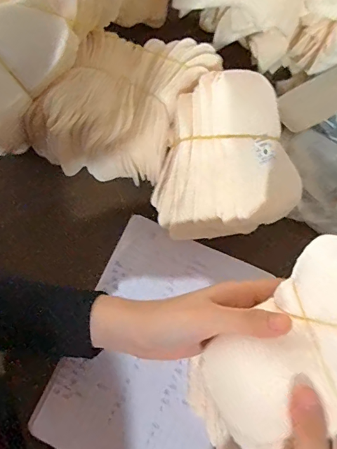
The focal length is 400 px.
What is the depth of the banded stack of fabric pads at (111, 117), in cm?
43.1
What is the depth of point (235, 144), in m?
0.37
